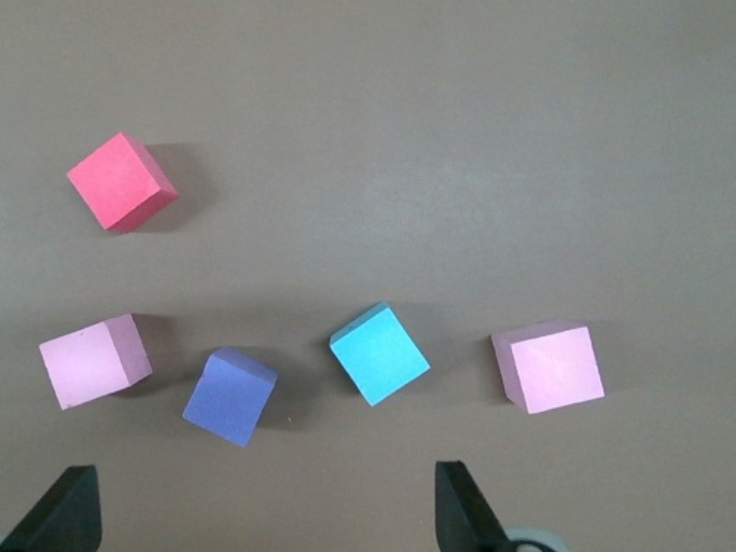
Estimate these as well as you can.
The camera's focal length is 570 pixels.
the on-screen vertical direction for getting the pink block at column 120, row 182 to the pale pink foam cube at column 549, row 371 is down
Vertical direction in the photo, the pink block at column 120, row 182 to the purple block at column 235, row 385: down.
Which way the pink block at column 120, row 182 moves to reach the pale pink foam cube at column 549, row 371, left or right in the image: right.
